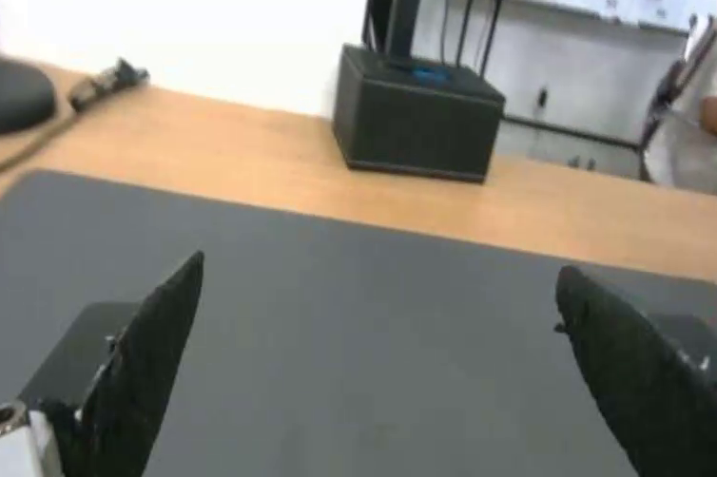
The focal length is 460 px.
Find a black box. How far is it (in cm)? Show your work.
Location: (411, 116)
Endpoints: (336, 104), (495, 135)
Span in pixels = √((495 - 336)² + (135 - 104)²) = 162 px
True span ≈ 21.8 cm
Depth = focal length × true span / span in pixels = 460 × 21.8 / 162 = 61.9 cm
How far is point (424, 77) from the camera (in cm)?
60.9
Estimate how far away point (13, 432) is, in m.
0.074
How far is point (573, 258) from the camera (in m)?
0.542
